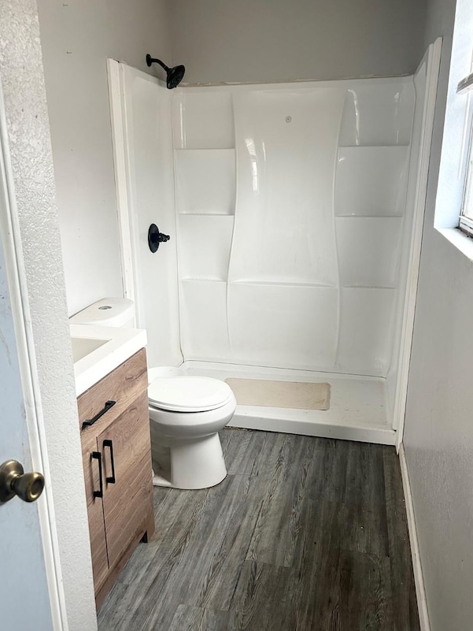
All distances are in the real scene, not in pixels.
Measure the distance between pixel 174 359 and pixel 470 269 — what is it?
7.77 ft

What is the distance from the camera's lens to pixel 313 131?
9.96 ft

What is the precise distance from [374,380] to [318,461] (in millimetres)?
932

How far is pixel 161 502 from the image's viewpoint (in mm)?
2244

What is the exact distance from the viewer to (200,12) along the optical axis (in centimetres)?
300

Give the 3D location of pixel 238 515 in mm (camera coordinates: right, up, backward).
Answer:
(7, -837, -2156)

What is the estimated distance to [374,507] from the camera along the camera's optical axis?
2.20 meters

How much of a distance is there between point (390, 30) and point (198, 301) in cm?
193

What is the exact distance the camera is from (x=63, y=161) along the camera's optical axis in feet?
6.89

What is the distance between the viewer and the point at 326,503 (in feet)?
7.31

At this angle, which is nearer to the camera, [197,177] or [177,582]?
[177,582]

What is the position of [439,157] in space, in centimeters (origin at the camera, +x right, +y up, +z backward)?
(79, 61, -201)

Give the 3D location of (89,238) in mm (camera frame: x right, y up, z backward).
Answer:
(-664, 348, -2331)

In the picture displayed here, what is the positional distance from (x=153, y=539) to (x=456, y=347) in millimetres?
1357

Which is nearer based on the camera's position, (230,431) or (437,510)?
(437,510)

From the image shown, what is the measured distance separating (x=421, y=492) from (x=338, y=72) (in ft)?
7.43

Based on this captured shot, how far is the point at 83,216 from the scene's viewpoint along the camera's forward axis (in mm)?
2275

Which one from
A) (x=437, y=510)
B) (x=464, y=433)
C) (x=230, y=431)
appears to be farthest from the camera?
(x=230, y=431)

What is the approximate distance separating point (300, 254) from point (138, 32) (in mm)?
1509

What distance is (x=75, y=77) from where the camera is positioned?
6.99ft

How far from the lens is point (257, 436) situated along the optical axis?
2805 mm

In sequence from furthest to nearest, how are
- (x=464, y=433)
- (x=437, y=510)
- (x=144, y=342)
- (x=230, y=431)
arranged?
(x=230, y=431) > (x=144, y=342) > (x=437, y=510) > (x=464, y=433)

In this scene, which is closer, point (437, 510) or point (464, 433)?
point (464, 433)
